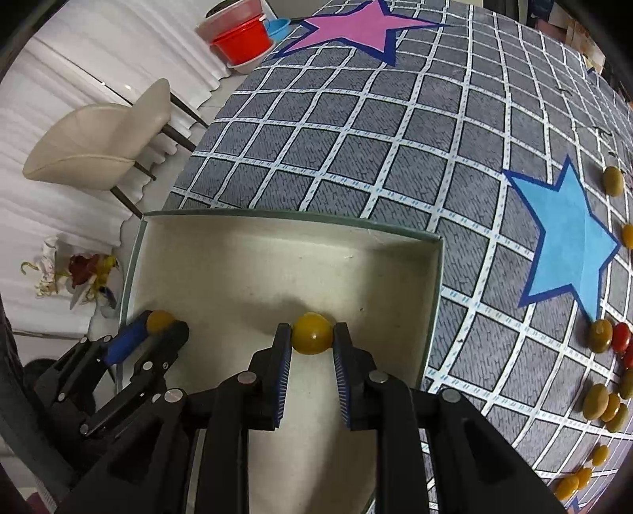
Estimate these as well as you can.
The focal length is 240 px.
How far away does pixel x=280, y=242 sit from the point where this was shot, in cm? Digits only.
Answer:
15.1
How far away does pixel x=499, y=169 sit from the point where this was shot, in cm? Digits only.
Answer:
11.4
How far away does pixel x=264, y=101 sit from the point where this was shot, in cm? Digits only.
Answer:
19.0
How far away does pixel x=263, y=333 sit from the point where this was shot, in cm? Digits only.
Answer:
14.3
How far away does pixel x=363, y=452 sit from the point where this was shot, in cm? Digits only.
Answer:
10.9
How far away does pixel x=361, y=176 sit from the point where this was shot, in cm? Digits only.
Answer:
14.5
